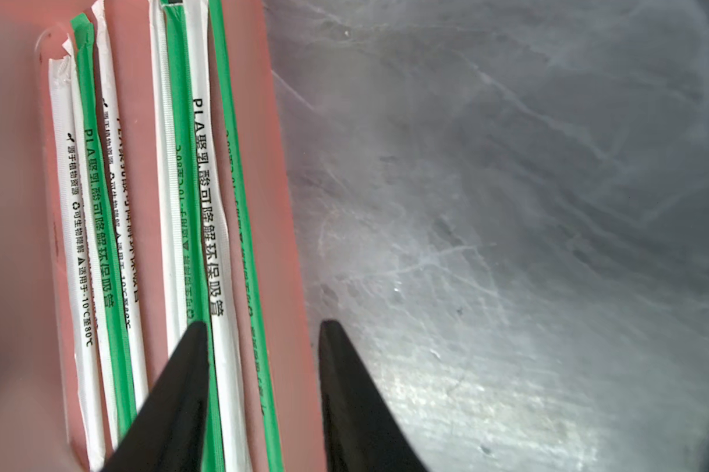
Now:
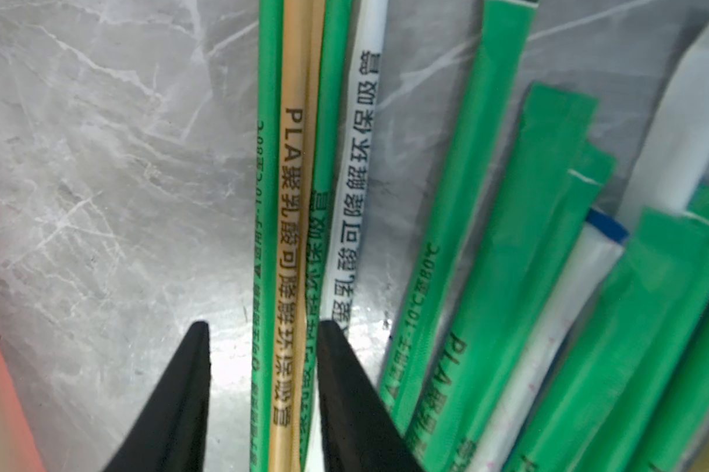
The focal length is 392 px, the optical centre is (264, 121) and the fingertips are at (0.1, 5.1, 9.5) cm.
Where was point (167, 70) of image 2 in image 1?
[642, 139]
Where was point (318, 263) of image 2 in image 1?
out of view
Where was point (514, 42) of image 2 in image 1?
out of view
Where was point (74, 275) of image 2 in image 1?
[427, 317]
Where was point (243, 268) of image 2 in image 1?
[701, 400]
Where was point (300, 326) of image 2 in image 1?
out of view
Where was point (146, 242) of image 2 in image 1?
[545, 318]
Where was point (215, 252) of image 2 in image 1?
[656, 365]
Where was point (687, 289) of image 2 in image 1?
out of view
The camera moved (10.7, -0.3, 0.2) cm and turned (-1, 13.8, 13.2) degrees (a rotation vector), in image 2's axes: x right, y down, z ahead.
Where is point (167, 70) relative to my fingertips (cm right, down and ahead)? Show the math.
Match in image 1: (642, 139)
Lens distortion: small
Without the rotation = (642, 139) rotated by (1, -13.8, -13.2) degrees = (487, 67)
Shift in x = 487 - 167 = 320 px
Pixels from centre = 487 - 264 = 223 px
Depth = (focal length * move right - pixels from centre * move ahead) / shift = (392 * 10.7 - 223 * 0.2) / 320 = (4194.4 - 44.6) / 320 = 4149.8 / 320 = 13.0 cm
Right of the camera = (x - centre x) * depth / focal length = (167 - 264) * 13.0 / 392 = -3.2 cm
Down from the camera = (y - centre y) * depth / focal length = (70 - 121) * 13.0 / 392 = -1.7 cm
Offset = (right, down, depth) - fingertips = (-3.2, -1.7, 13.0) - (0.1, 5.1, 9.5) = (-3.3, -6.8, 3.5) cm
If I closed now, would that point be between the fingertips? no
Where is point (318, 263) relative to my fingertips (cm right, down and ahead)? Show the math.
Match in image 1: out of view, so can't triangulate
Depth by eye: about 11.9 cm
Right of the camera: about 1.6 cm
Down from the camera: about 4.0 cm
Offset = (right, down, depth) - fingertips = (1.6, 4.0, 11.9) - (0.1, 5.1, 9.5) = (1.5, -1.1, 2.4) cm
If I closed now, would that point be between the fingertips? no
